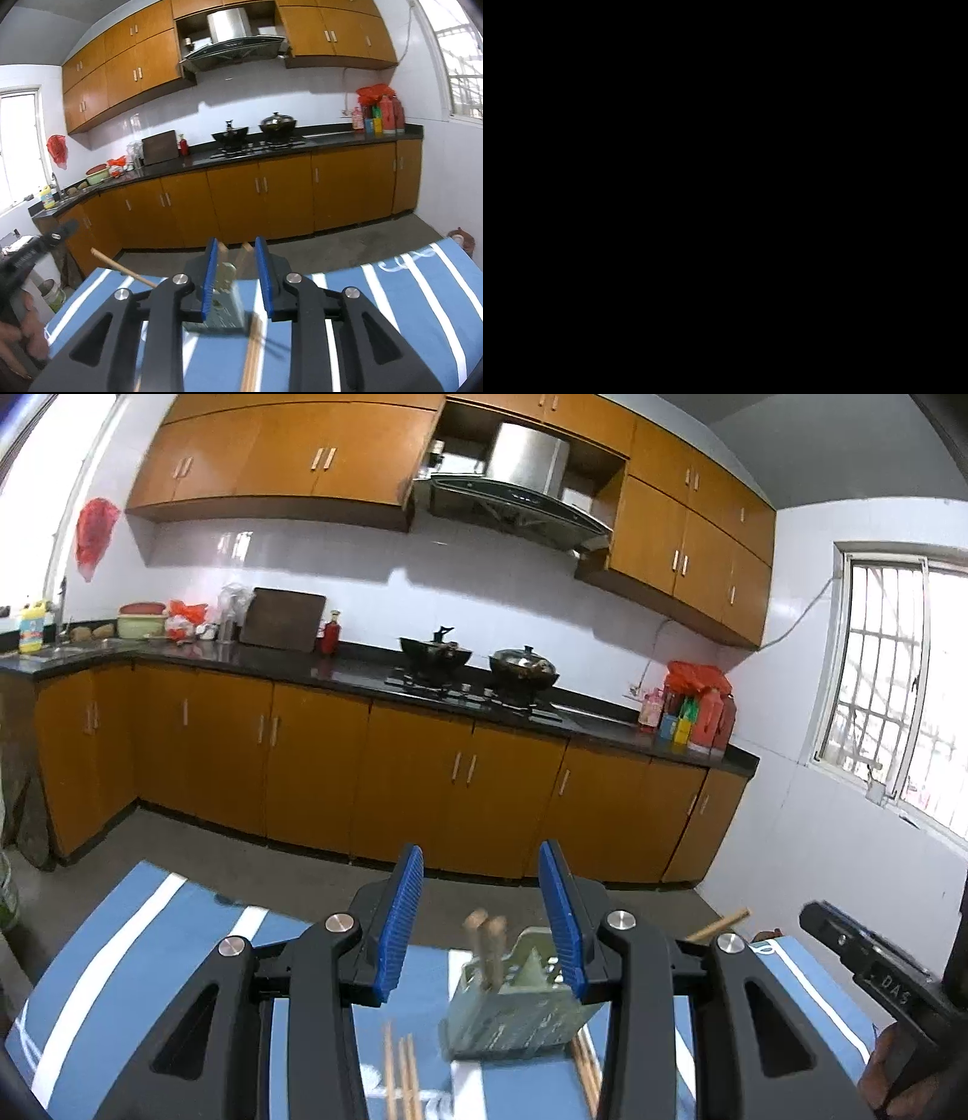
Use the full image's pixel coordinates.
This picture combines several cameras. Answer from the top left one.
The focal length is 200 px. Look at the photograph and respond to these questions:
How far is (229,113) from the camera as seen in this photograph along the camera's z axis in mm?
1753

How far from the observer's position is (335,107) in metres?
1.638

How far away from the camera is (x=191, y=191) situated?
1.447 meters

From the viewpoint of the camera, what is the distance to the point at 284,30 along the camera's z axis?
1160 mm

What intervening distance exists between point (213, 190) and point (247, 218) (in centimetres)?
33.8

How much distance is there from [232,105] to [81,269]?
204.7 cm

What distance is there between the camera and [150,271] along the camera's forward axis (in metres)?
1.464

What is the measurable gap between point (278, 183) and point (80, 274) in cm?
184.0

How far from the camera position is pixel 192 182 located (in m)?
1.420

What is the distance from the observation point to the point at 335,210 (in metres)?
1.431

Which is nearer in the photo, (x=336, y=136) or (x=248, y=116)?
(x=336, y=136)

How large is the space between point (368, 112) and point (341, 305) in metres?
2.089

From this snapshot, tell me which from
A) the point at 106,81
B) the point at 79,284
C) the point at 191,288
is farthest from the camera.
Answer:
the point at 106,81

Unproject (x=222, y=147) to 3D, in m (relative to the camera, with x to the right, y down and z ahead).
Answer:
(-0.180, -0.459, 1.815)

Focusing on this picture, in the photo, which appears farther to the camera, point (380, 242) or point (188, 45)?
point (188, 45)

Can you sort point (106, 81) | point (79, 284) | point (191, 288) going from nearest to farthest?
point (191, 288) → point (79, 284) → point (106, 81)

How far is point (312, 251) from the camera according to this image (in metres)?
1.391

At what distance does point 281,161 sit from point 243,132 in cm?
40.5

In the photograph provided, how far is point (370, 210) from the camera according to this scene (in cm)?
140.6

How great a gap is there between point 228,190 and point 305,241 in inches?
30.03

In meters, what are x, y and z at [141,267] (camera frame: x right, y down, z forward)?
(-0.904, 0.655, 1.521)

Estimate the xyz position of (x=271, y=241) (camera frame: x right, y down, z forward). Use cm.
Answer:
(25.6, 38.7, 161.1)

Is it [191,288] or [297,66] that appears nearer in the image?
[191,288]
